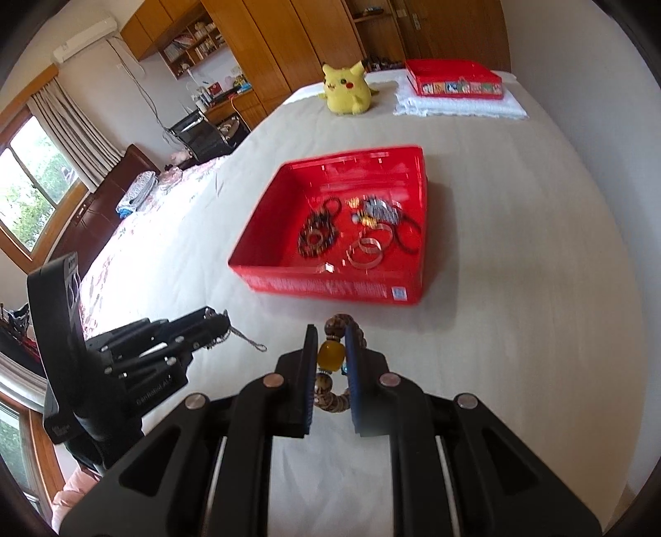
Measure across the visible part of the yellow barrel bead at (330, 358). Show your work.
True span ≈ 1.5 cm
Endpoints: (326, 370), (336, 341)
Apparent span = √((336 - 326)² + (370 - 341)²) = 31 px
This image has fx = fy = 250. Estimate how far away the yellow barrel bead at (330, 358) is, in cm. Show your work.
Depth = focal length × true span / apparent span = 250 × 1.5 / 31 = 12.1 cm
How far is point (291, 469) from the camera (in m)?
0.216
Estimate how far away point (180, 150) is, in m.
2.260
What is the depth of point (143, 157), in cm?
191.5
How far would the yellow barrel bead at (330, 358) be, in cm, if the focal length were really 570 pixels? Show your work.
Depth = focal length × true span / apparent span = 570 × 1.5 / 31 = 27.6 cm
